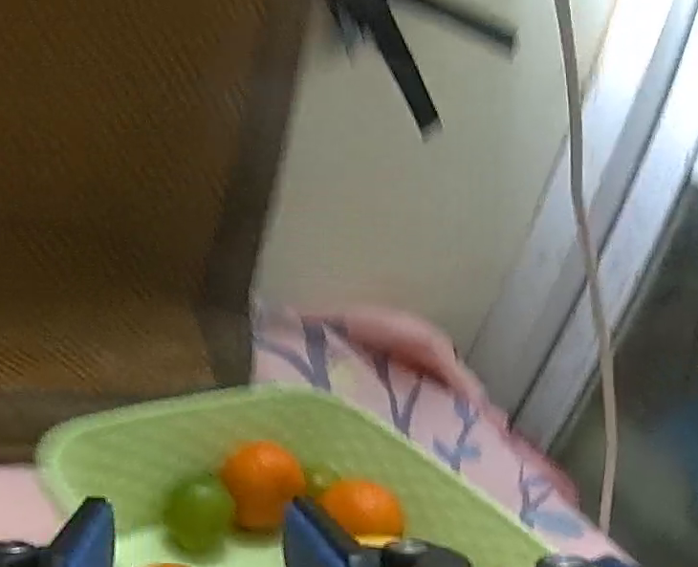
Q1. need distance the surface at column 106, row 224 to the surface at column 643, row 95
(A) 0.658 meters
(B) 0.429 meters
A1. (B) 0.429 meters

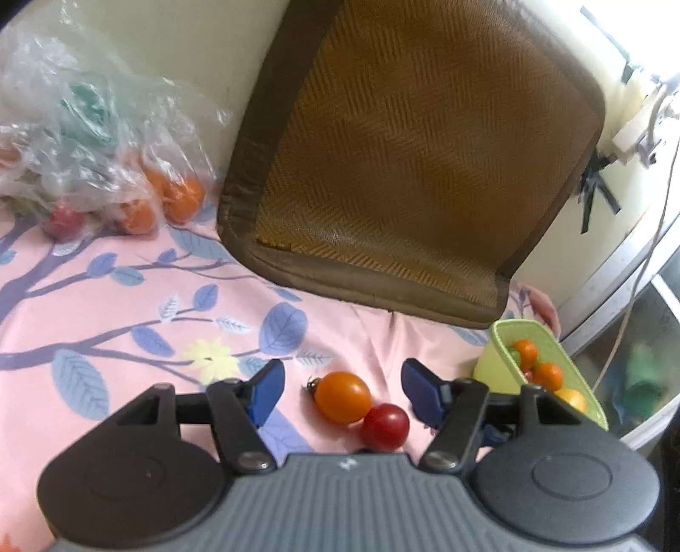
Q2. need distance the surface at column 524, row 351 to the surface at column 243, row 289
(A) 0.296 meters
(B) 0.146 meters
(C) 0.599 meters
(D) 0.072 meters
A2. (A) 0.296 meters

